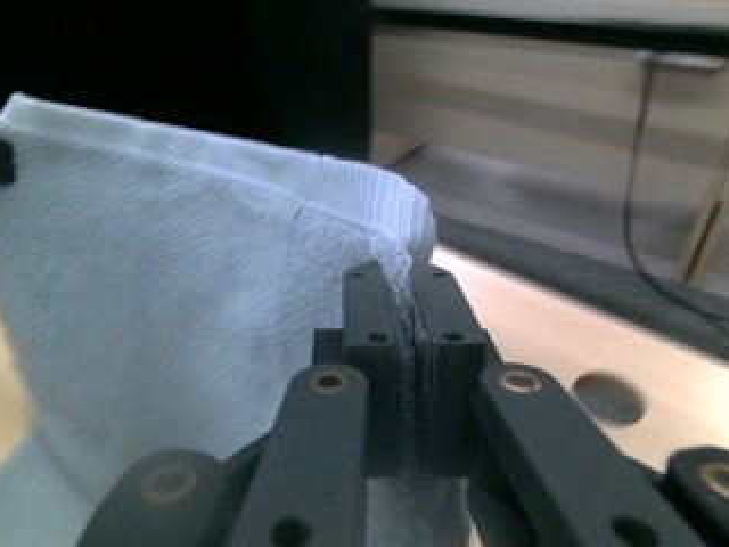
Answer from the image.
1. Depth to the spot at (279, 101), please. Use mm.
Somewhere near 1176 mm.
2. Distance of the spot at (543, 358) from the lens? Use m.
That's 0.403 m.
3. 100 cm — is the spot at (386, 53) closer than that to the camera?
No
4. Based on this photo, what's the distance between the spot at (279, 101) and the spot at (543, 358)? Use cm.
approx 97.5 cm
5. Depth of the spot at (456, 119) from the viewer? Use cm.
It's roughly 161.8 cm from the lens.
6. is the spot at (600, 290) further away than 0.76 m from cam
Yes
